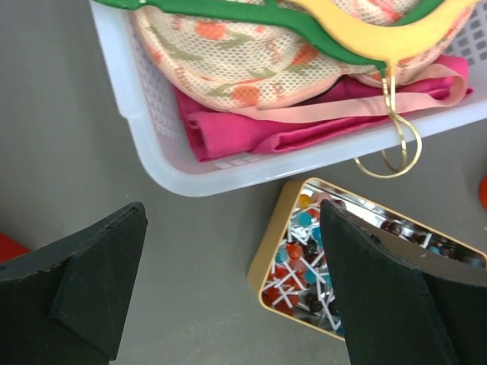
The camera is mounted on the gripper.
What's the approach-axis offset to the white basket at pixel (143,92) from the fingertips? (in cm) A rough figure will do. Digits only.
9

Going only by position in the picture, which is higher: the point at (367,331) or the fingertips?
the fingertips

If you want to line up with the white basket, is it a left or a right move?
left

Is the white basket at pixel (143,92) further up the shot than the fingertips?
yes

